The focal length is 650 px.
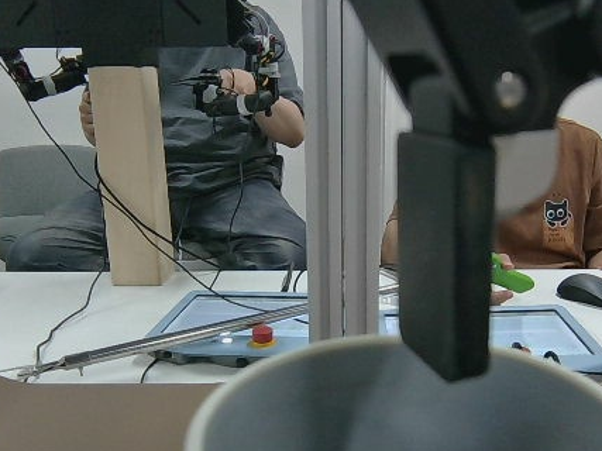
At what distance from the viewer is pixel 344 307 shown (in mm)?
557

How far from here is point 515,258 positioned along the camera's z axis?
1.44m

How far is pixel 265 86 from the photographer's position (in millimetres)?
1311

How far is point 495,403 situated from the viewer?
14.7 cm

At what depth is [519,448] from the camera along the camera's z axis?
145 millimetres

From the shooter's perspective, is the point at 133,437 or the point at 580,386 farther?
the point at 133,437

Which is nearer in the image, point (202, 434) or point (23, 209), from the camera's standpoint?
point (202, 434)

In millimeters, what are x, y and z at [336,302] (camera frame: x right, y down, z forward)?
(30, 66, 555)

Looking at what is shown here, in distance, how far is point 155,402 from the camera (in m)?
0.59

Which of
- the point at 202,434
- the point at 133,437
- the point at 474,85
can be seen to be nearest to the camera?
the point at 474,85

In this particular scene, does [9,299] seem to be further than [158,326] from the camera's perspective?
Yes

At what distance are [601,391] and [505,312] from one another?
0.89m

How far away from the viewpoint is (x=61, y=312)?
3.677 feet

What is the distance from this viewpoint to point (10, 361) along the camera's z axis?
93.7 centimetres

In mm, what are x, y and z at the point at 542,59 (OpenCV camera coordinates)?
(34, -24, 92)

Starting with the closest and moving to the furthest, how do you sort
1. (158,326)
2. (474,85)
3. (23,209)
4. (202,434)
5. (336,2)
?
(474,85) < (202,434) < (336,2) < (158,326) < (23,209)

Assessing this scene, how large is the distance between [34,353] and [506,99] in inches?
38.85

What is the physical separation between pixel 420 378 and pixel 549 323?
84.1 cm

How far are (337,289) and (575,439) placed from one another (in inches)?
16.58

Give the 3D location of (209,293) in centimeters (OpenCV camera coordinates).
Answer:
(-15.1, 11.4, 109.2)

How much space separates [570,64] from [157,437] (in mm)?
509

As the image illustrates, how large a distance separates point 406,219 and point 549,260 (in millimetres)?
1451

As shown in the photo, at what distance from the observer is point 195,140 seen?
1577mm
